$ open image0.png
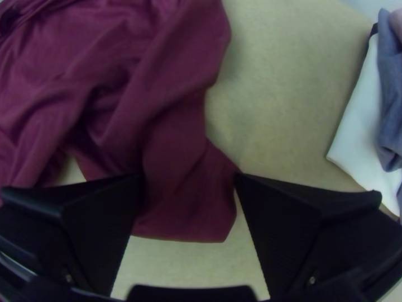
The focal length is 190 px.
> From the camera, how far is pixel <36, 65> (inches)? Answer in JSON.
{"answer_in": 4.1}
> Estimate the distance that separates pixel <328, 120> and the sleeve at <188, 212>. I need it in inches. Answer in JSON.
{"answer_in": 5.2}
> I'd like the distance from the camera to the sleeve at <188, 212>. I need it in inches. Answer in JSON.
{"answer_in": 4.2}
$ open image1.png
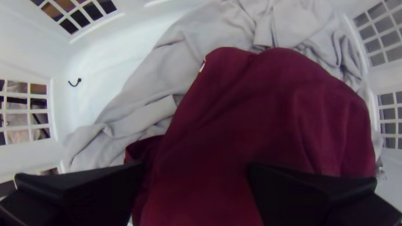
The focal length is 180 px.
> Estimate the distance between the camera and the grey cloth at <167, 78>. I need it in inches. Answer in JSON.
{"answer_in": 7.4}
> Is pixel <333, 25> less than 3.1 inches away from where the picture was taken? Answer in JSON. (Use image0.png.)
{"answer": false}
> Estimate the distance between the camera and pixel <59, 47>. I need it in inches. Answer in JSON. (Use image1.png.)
{"answer_in": 6.8}
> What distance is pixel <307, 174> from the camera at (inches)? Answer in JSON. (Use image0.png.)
{"answer_in": 5.2}
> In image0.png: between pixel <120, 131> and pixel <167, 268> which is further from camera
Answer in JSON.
{"answer": "pixel <167, 268>"}
